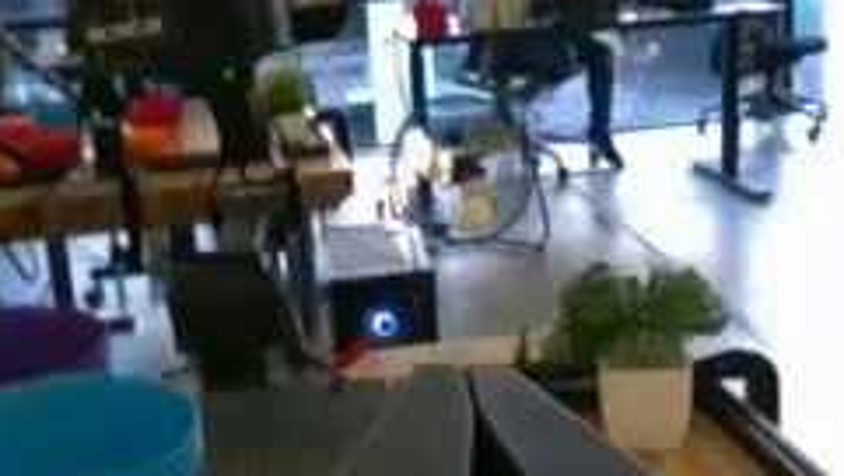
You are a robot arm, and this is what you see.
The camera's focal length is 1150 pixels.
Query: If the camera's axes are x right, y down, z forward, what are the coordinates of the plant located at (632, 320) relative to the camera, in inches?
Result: (6.9, 2.4, 31.8)
